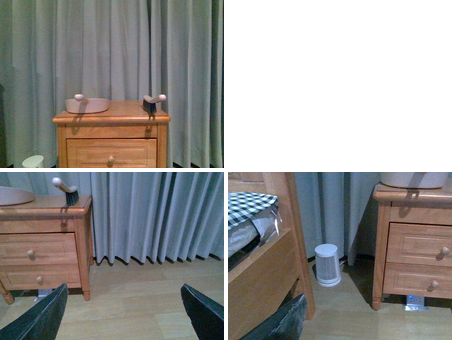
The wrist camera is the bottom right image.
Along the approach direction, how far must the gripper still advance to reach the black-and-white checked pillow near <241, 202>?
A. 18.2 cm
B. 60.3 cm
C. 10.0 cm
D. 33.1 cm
D. 33.1 cm
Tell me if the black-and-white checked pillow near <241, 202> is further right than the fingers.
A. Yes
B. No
B. No
